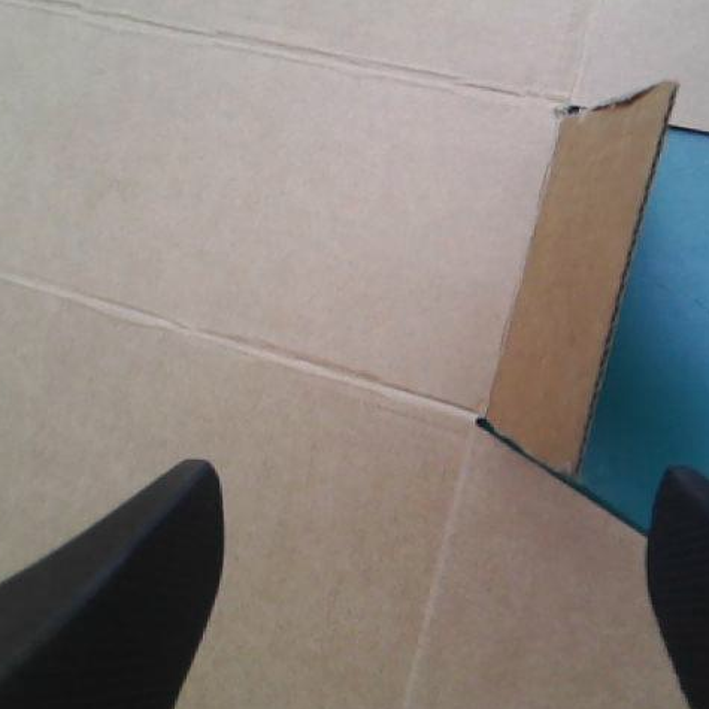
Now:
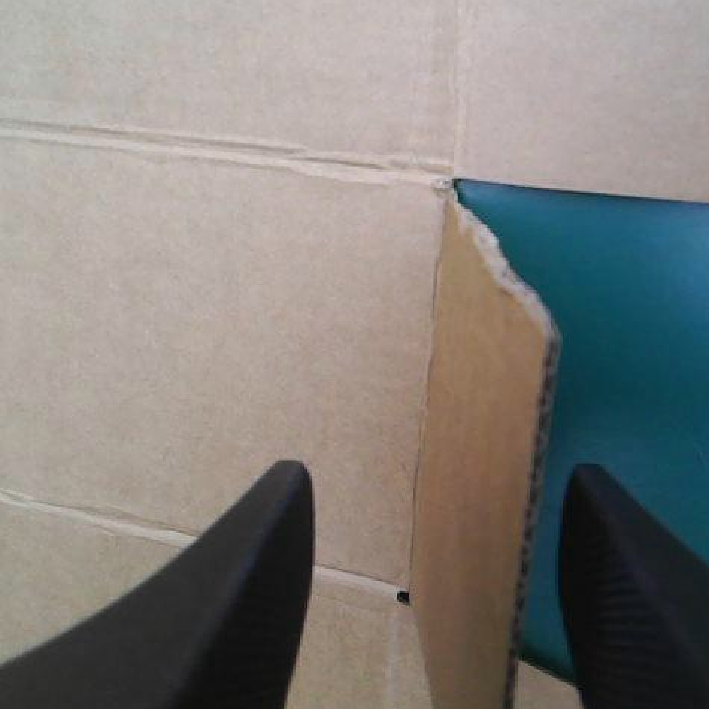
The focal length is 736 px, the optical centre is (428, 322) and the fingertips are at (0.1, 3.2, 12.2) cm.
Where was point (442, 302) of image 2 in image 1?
[553, 183]
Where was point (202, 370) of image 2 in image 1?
[354, 235]
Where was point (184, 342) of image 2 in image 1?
[345, 212]
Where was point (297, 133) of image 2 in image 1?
[462, 66]
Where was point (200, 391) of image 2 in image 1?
[349, 251]
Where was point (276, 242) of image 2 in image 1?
[431, 142]
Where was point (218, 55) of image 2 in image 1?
[415, 8]
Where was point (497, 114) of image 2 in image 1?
[608, 64]
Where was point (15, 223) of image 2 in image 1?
[235, 112]
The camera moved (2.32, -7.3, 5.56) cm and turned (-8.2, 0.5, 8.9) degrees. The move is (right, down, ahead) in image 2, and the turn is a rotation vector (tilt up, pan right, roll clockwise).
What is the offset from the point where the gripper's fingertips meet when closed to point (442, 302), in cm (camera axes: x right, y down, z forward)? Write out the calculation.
Match in image 1: (553, 183)
Lens distortion: small
Without the rotation = (553, 183) rotated by (8.2, -0.5, -8.9) degrees = (519, 53)
Shift in y = 53 - 302 = -249 px
Pixels from centre = 53 - 322 = -269 px
Depth = (focal length × move down - pixels from centre × move ahead) / shift = (736 × (-7.3) - (-269) × 5.56) / (-249) = (-5372.8 - (-1495.64)) / (-249) = -3877.16 / (-249) = 15.6 cm
Right of the camera = (x - centre x) × depth / focal length = (442 - 428) × 15.6 / 736 = 0.3 cm
Down from the camera = (y - centre y) × depth / focal length = (302 - 322) × 15.6 / 736 = -0.4 cm
From the fingertips = (right, down, depth) - fingertips = (0.3, -0.4, 15.6) - (0.1, 3.2, 12.2) = (0.2, -3.6, 3.4) cm
Between the fingers? no
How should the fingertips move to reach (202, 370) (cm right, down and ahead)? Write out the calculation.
Match in image 1: (354, 235)
Lens distortion: small
Without the rotation = (354, 235) rotated by (8.2, -0.5, -8.9) degrees = (324, 139)
Shift in y = 139 - 370 = -231 px
Pixels from centre = 139 - 322 = -183 px
Depth = (focal length × move down - pixels from centre × move ahead) / shift = (736 × (-7.3) - (-183) × 5.56) / (-231) = (-5372.8 - (-1017.48)) / (-231) = -4355.32 / (-231) = 18.9 cm
Right of the camera = (x - centre x) × depth / focal length = (202 - 428) × 18.9 / 736 = -5.8 cm
Down from the camera = (y - centre y) × depth / focal length = (370 - 322) × 18.9 / 736 = 1.2 cm
From the fingertips = (right, down, depth) - fingertips = (-5.8, 1.2, 18.9) - (0.1, 3.2, 12.2) = (-5.9, -2.0, 6.7) cm
Between the fingers? no
